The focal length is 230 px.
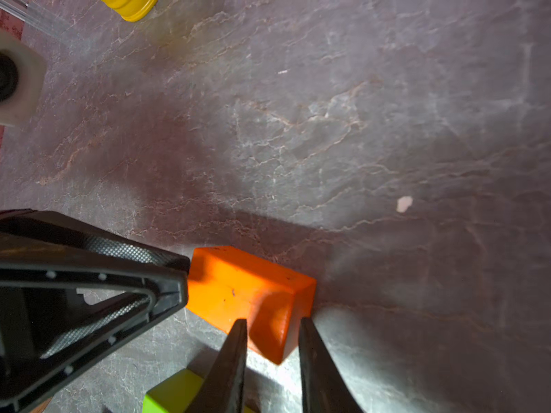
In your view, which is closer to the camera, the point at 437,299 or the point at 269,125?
the point at 437,299

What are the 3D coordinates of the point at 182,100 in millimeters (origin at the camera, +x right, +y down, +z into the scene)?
(-74, -79, 182)

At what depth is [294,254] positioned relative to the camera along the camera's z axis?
5.01 inches

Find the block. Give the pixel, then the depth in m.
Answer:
(239, 286), 0.105 m

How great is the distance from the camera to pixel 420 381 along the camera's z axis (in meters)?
0.097

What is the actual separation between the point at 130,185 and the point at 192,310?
0.141 m

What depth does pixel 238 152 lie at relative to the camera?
151 mm

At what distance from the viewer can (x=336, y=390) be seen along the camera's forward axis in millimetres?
65

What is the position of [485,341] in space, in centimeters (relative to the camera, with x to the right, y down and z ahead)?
(7.8, 4.7, 8.9)

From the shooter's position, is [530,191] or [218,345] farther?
[218,345]

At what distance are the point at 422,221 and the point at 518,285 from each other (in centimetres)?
3.5

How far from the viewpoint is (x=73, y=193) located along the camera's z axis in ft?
0.851

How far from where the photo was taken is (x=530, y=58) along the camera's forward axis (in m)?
0.089

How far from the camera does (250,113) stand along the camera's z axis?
0.490ft

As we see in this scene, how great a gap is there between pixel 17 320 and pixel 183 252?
3.48 inches

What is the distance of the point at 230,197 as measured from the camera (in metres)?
0.151

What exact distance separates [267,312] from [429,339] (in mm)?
67
